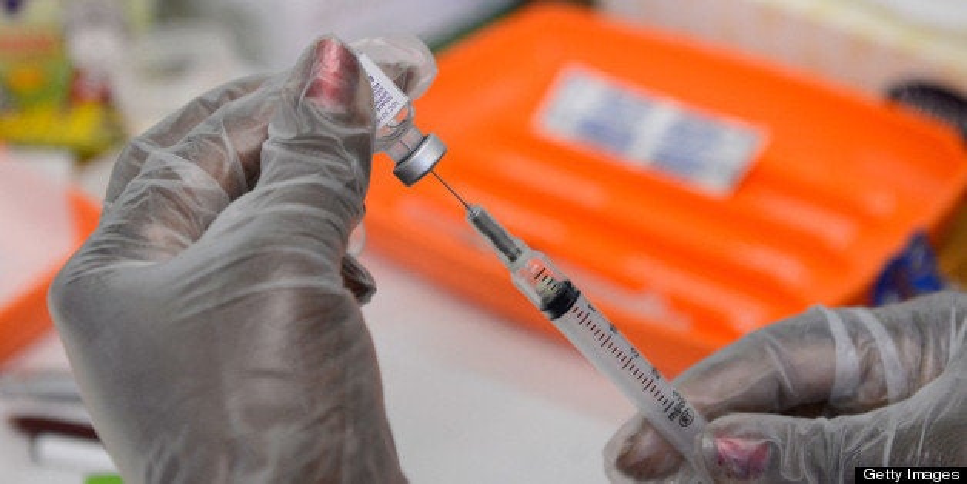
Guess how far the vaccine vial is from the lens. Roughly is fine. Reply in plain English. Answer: The vaccine vial sits about 427 millimetres away.
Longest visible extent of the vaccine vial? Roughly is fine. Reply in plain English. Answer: It's 36 millimetres long.
